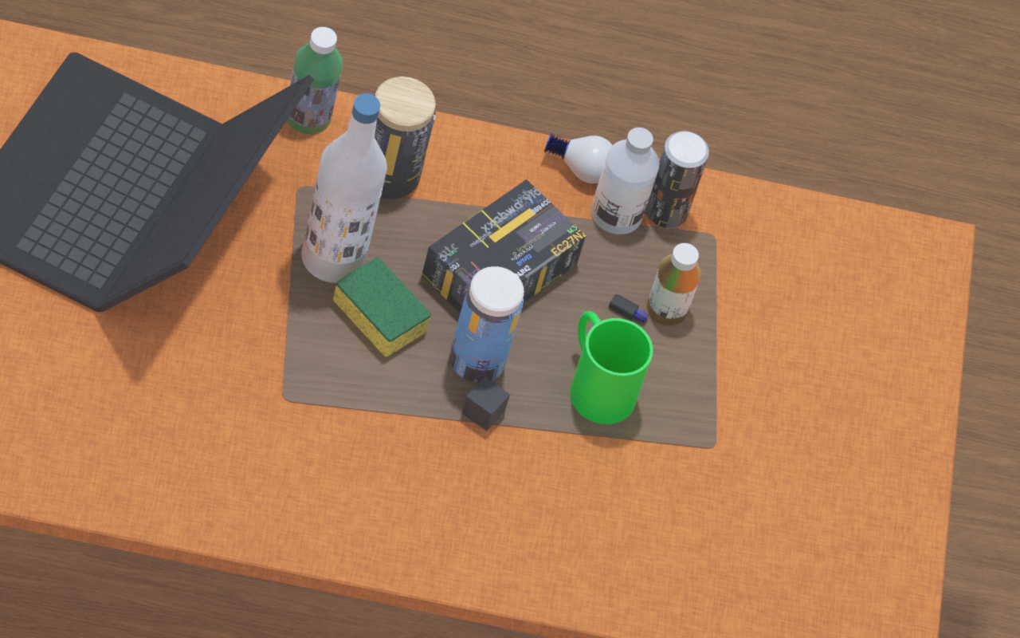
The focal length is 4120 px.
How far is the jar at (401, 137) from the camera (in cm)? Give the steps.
Actual size ≈ 6.4 cm
Edges: (374, 137), (429, 137)
Apparent size = 429 - 374 = 55 px
Depth = focal length · actual size / apparent size = 4120 · 6.4 / 55 = 479.4 cm
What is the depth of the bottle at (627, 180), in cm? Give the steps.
Actual size ≈ 6.3 cm
Edges: (601, 172), (652, 188)
Apparent size = √((652 - 601)² + (188 - 172)²) = 53 px
Depth = focal length · actual size / apparent size = 4120 · 6.3 / 53 = 489.7 cm
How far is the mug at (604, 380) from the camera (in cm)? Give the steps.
Actual size ≈ 12.5 cm
Edges: (595, 422), (620, 319)
Apparent size = √((620 - 595)² + (422 - 319)²) = 106 px
Depth = focal length · actual size / apparent size = 4120 · 12.5 / 106 = 485.8 cm
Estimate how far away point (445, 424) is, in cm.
474.2
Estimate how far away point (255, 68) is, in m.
5.919
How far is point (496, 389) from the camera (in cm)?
473.4
